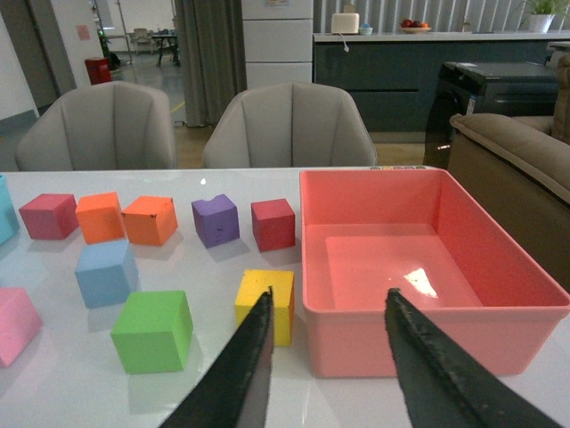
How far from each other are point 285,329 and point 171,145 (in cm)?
78.3

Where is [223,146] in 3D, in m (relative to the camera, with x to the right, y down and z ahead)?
(-0.177, -0.201, 0.997)

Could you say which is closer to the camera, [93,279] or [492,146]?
[93,279]

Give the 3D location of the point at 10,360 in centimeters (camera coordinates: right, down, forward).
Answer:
(-30.5, 15.8, 38.9)

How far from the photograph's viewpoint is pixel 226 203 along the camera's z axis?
58.3 cm

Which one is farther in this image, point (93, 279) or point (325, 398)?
point (93, 279)

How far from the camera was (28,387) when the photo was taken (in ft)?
1.203

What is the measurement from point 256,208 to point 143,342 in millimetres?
277

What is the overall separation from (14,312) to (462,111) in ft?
6.677

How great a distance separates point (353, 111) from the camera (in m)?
1.033

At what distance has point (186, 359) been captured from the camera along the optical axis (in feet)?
1.284

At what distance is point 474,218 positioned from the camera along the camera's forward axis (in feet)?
1.592

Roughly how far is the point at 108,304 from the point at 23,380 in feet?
0.390

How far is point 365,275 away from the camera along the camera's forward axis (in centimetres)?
51.1

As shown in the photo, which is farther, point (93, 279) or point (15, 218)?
point (15, 218)

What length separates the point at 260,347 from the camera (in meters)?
0.077

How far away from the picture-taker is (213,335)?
1.390 feet

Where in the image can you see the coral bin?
(427,313)
